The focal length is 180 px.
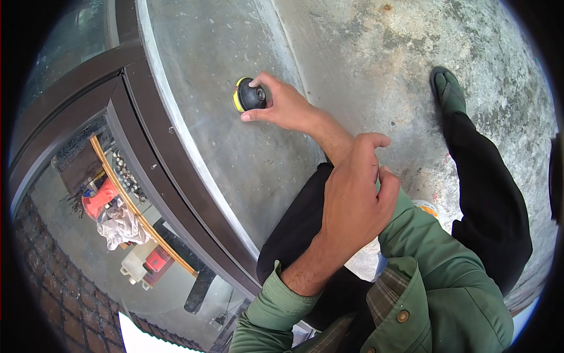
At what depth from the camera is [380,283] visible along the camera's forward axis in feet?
0.623

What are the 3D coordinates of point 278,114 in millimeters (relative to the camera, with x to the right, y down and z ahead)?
(-14, -113, 304)

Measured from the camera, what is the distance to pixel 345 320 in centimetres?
27.4

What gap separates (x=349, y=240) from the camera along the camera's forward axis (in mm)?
179

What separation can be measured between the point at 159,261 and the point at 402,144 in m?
0.918

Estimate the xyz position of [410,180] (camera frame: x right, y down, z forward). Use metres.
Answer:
(0.480, 0.008, 0.578)

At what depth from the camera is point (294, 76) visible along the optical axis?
512 mm

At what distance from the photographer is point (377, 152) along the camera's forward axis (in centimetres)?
58.7

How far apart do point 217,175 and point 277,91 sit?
17.8cm

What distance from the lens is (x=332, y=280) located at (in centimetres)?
41.0

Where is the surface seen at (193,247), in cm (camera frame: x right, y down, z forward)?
(-17.8, 13.1, 29.9)

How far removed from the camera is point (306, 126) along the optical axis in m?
0.292

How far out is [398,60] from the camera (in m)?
0.366

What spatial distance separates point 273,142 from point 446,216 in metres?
0.804

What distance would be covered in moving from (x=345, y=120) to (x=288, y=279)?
1.736ft

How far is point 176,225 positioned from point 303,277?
0.736 ft

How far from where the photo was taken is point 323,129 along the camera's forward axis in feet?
0.928
